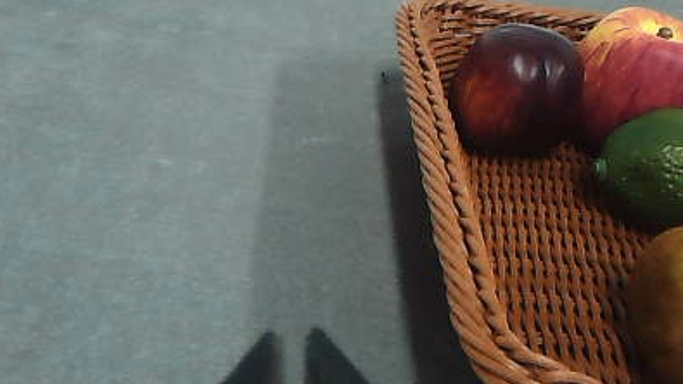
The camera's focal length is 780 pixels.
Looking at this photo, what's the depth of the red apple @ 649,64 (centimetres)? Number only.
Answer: 37.0
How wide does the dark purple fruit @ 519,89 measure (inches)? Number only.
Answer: 2.4
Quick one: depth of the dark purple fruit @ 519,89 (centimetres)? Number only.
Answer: 36.8
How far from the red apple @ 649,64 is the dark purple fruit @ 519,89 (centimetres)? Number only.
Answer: 6.2
